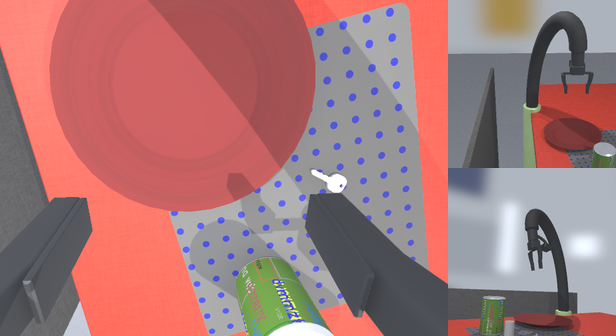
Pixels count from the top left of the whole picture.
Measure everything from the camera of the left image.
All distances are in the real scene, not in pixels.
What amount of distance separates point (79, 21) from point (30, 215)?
1.734 ft

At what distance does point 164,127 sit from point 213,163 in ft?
0.204

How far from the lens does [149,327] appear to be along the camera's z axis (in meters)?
0.362

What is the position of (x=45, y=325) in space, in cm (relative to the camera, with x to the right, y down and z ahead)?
(-37.8, 33.4, 61.4)

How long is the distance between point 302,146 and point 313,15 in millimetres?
128

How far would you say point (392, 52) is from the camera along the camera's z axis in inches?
12.49

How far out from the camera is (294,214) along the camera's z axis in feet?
1.145

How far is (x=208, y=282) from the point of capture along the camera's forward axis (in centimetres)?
35.7

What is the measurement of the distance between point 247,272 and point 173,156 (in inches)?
6.07

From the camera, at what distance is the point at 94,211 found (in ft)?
1.038

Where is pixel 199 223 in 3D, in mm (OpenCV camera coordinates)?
(-28, 62, 336)

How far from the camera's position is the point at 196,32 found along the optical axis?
28.3cm

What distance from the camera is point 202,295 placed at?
1.181 ft

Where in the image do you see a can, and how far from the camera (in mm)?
(277, 304), 280 mm

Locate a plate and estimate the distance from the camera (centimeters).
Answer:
(183, 93), 29.5 centimeters

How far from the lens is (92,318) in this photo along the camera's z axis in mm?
349
